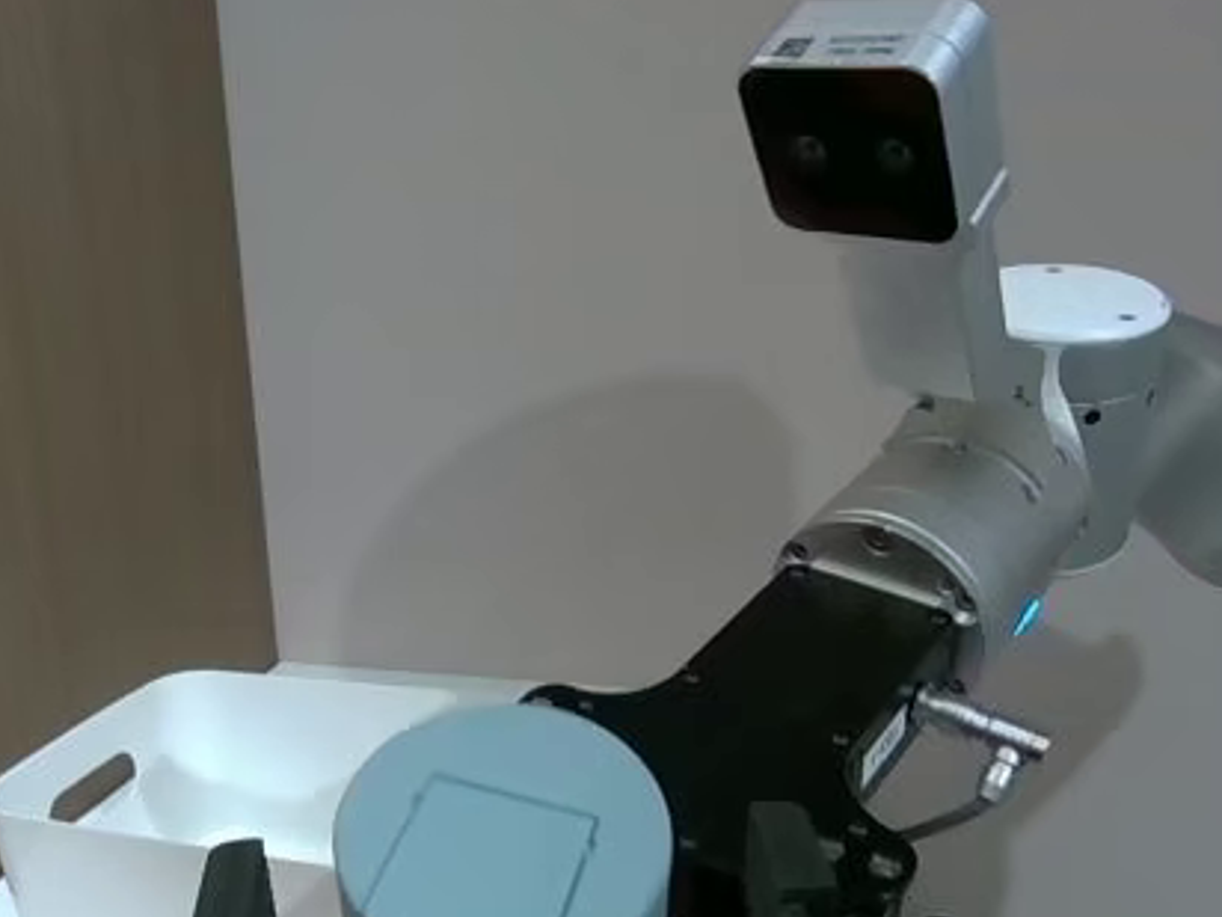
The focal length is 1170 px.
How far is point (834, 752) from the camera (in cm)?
23.7
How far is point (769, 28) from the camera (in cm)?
81.4
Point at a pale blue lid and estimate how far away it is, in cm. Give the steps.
Position in the image: (499, 835)
Endpoints: (339, 881), (665, 881)
Apparent size = 665 - 339 = 326 px
Physical size: about 4.5 cm
Distance = focal length * physical size / apparent size = 1170 * 4.5 / 326 = 16.2 cm
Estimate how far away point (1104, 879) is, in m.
0.879
